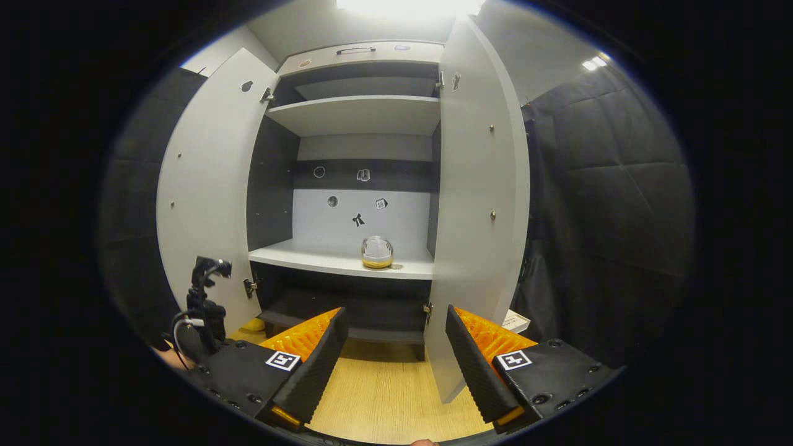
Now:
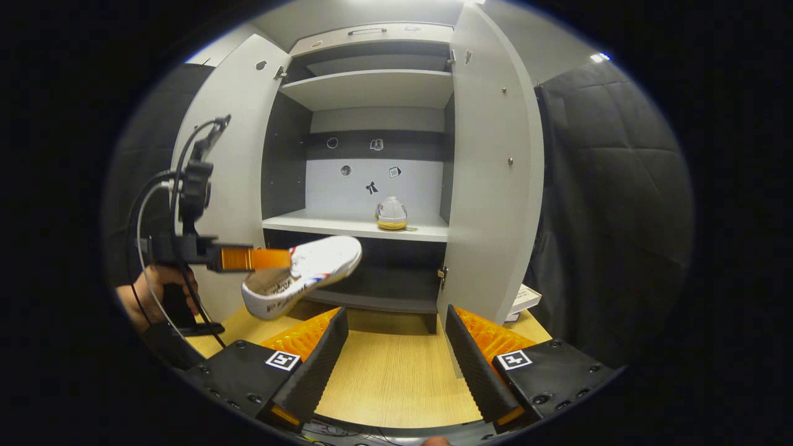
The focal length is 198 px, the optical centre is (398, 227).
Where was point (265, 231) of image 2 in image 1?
[252, 264]
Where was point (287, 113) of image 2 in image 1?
[274, 139]
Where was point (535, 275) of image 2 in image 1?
[525, 298]
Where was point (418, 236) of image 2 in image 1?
[403, 274]
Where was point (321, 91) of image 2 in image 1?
[308, 116]
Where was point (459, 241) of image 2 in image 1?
[444, 277]
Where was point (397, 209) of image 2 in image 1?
[381, 249]
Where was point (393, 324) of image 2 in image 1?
[380, 354]
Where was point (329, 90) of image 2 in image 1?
[316, 117]
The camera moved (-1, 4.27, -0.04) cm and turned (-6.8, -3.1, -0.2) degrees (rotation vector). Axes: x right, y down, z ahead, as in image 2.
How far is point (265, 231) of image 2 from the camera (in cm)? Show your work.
Match in image 1: (252, 264)
Lens distortion: too large to triangulate
Depth ≈ 43.4 cm
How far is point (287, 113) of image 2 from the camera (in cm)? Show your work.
Match in image 1: (274, 139)
Lens distortion: too large to triangulate
Depth ≈ 43.7 cm
